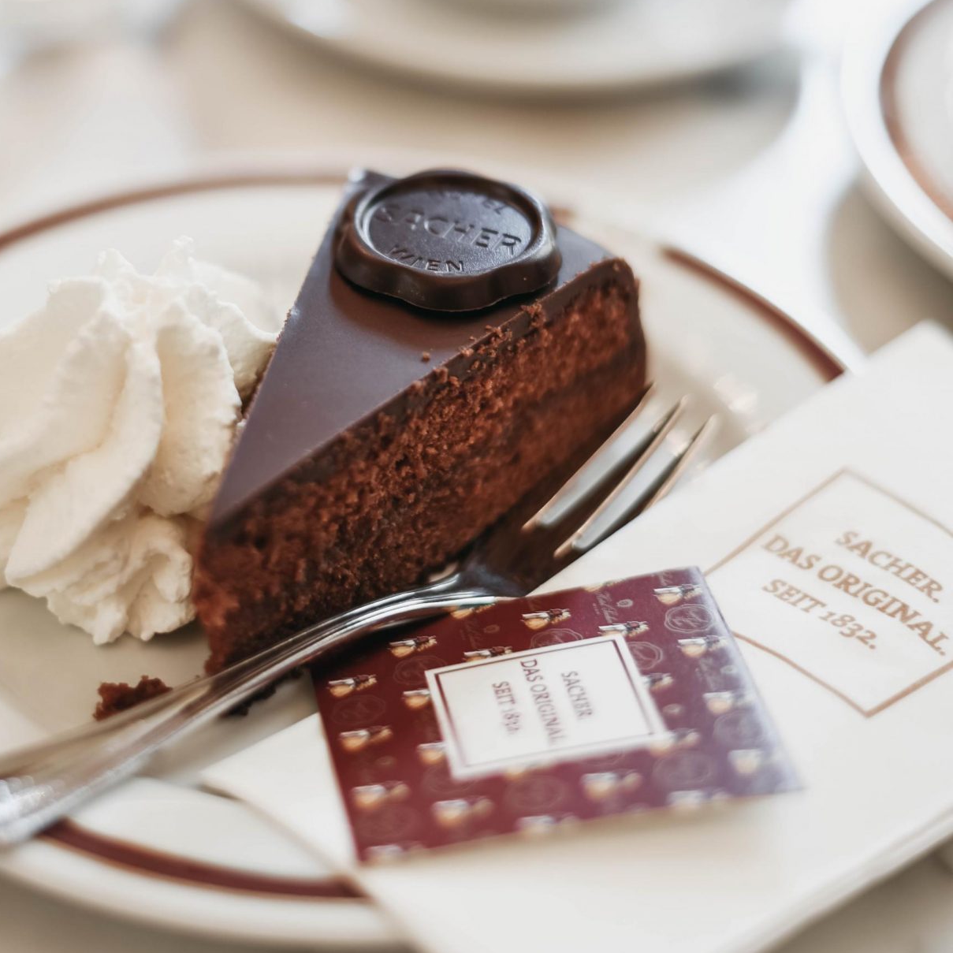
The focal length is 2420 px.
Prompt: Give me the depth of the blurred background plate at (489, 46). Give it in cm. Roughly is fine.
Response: Approximately 61 centimeters

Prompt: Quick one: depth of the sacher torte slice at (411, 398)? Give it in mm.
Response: Approximately 457 millimeters

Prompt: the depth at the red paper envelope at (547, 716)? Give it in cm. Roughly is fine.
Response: Approximately 41 centimeters

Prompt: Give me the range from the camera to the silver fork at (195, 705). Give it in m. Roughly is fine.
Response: Approximately 0.42 meters

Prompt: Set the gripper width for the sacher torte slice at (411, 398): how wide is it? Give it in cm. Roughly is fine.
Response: Approximately 6 centimeters

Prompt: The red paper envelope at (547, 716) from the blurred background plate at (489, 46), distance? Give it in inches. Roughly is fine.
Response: Approximately 10 inches

